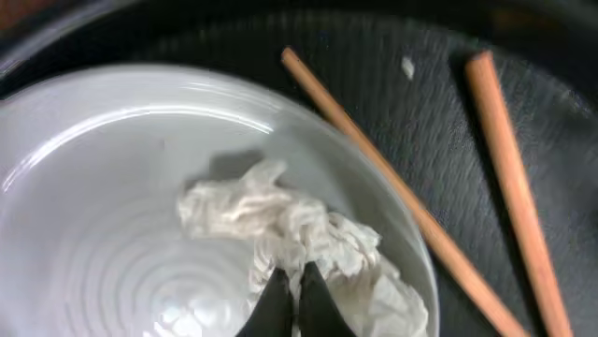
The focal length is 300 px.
Input: Any idea how far the plate at (113,215) is from the crumpled white tissue at (297,232)?
Output: roughly 71 millimeters
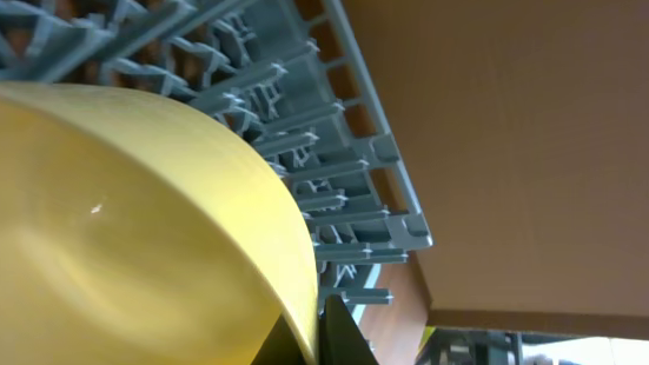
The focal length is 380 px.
Input: Any idea how far the surface at (262,27) is from the surface at (589,214)?
Output: roughly 443 millimeters
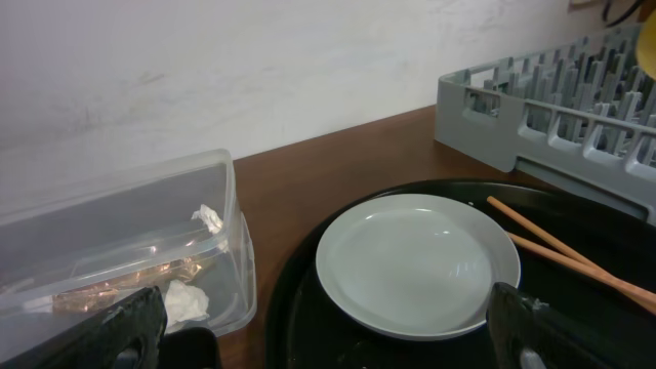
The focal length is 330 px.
Input: Any idea how far the plate at (416,263) is from the surface at (169,342)?
Output: roughly 228 millimeters
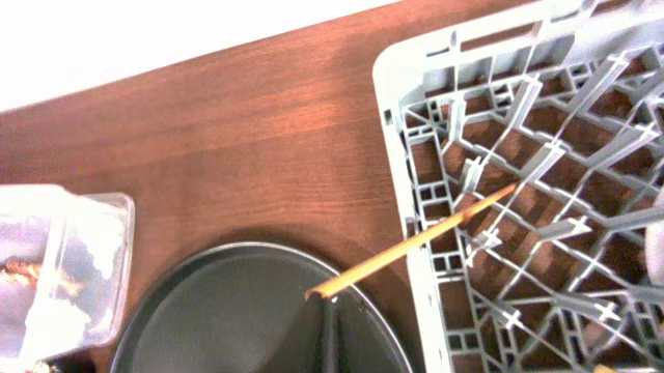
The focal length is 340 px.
Input: Any idea how far the surface at (387,103) is from the surface at (98,179)?
Output: roughly 446 millimeters
